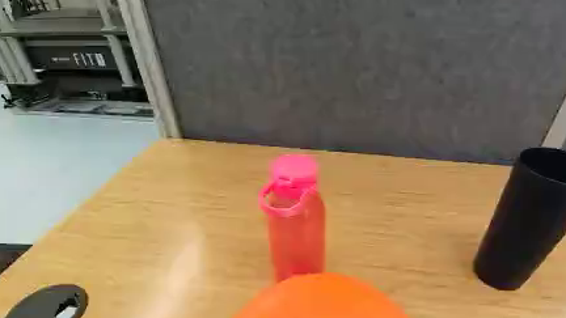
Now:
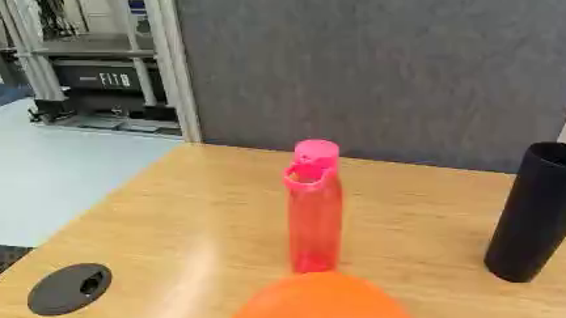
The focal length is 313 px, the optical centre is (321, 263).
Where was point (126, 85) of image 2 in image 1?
[101, 65]
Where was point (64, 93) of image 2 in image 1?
[37, 76]
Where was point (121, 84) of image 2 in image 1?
[96, 64]
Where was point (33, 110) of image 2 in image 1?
[6, 95]
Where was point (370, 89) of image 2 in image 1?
[355, 79]
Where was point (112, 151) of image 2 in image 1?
[91, 137]
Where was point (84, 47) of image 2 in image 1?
[54, 27]
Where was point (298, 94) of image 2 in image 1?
[278, 85]
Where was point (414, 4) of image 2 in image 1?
out of view
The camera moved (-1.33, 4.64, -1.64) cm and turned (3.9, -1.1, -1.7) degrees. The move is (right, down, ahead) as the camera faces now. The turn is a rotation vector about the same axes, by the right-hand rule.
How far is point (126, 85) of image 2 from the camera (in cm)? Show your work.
In image 1: (101, 65)
Lens distortion: small
Without the rotation = (101, 65) rotated by (-3.9, 1.1, 1.7) degrees = (124, 90)
Parallax in y = 90 - 85 = 5 px, too small to triangulate
Estimated depth ≈ 248.3 cm
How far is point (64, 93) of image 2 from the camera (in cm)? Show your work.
In image 1: (37, 76)
Lens distortion: too large to triangulate
Estimated depth ≈ 261.3 cm
